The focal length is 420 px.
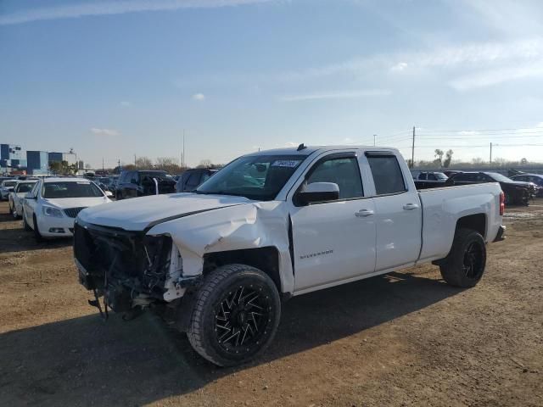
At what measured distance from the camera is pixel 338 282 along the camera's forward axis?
4.49 metres

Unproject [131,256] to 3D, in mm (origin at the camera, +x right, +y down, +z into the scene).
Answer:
(-1263, 477, 3779)

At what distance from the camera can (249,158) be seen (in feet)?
17.2

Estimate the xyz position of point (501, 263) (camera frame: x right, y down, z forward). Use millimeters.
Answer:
(4212, 1094, 7684)

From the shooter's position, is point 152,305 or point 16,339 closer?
point 152,305

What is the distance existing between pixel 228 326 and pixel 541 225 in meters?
12.5

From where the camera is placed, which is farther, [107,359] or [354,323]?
[354,323]

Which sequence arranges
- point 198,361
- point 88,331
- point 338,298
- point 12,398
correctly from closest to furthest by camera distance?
point 12,398
point 198,361
point 88,331
point 338,298

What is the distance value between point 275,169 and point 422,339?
2.32 meters

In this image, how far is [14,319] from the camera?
487 cm

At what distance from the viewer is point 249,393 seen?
129 inches

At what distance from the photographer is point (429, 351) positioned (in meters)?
3.97

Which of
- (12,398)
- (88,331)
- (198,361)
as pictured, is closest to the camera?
(12,398)

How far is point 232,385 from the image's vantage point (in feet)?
11.1

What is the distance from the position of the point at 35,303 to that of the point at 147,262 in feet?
9.52

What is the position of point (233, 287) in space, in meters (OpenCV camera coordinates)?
(-0.32, 0.71, 3.53)

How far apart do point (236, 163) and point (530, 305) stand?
4.13 m

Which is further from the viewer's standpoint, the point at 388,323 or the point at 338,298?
the point at 338,298

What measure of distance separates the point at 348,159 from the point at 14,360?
153 inches

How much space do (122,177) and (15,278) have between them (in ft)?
44.6

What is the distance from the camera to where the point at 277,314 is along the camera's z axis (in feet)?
12.6

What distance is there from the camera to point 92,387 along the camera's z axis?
3336 millimetres

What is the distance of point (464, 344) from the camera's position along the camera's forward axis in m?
4.12
